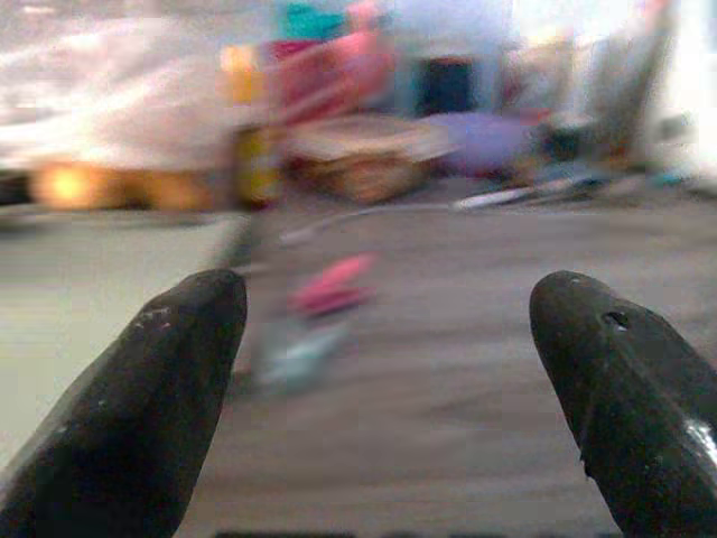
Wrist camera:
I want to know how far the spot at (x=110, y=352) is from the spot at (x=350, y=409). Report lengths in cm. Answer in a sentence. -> The segment joining the spot at (x=110, y=352) and the spot at (x=350, y=409) has a length of 16.2 centimetres.
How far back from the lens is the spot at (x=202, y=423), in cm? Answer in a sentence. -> In camera coordinates, the spot at (x=202, y=423) has a depth of 7.7 centimetres.
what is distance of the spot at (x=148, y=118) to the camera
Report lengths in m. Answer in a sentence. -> The spot at (x=148, y=118) is at a depth of 0.382 metres.
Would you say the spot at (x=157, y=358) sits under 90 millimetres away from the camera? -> Yes
